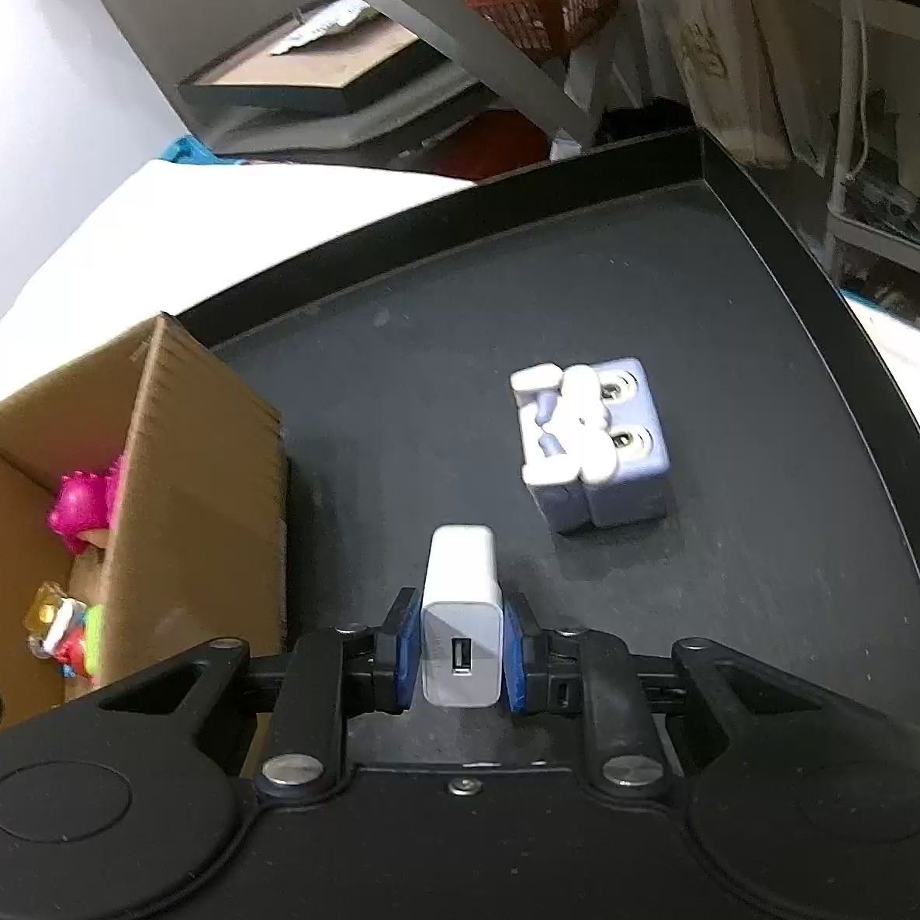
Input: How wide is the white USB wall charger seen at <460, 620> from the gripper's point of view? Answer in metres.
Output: 0.018
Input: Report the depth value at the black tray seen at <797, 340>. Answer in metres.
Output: 0.205
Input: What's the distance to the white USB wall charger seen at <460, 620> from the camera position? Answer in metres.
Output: 0.120
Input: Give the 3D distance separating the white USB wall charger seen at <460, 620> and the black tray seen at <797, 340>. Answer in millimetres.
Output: 182
